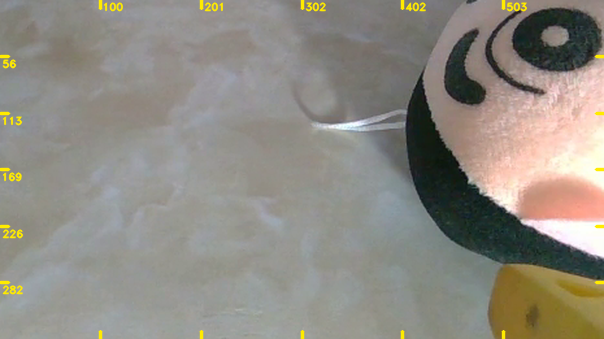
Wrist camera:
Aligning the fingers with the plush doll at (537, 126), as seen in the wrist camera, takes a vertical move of 10 millimeters up.
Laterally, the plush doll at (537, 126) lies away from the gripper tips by 75 millimeters right.
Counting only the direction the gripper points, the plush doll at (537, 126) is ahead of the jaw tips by 43 millimeters.
